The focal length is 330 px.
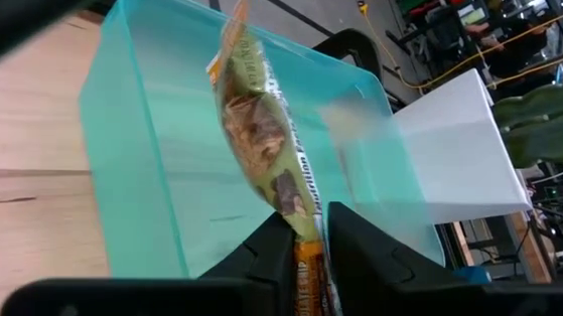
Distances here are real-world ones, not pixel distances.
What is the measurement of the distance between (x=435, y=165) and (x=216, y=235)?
0.206 m

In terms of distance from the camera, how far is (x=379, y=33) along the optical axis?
363.2 cm

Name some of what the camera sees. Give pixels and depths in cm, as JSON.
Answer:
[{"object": "teal tray", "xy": [142, 129], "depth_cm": 11.5}, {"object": "tan bar", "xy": [263, 149], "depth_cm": 9.1}]

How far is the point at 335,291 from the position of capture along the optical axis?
3.32 inches

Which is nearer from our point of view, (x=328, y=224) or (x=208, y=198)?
(x=328, y=224)

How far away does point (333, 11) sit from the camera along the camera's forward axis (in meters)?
2.921

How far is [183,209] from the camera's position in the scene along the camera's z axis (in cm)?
18.5

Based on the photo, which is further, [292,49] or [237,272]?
[292,49]

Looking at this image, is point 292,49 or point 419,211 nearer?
point 292,49

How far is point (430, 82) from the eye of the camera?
13.100 ft

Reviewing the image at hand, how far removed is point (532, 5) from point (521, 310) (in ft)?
14.512

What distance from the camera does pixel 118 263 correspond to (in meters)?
0.144

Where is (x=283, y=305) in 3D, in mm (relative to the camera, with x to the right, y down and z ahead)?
(0, 29, 63)

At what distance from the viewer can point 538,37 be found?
3.153m

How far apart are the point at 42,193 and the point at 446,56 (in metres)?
4.514

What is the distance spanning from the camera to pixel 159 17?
15.1cm

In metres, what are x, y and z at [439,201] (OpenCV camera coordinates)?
(0.144, 0.040, 0.293)

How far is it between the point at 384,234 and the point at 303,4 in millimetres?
2696
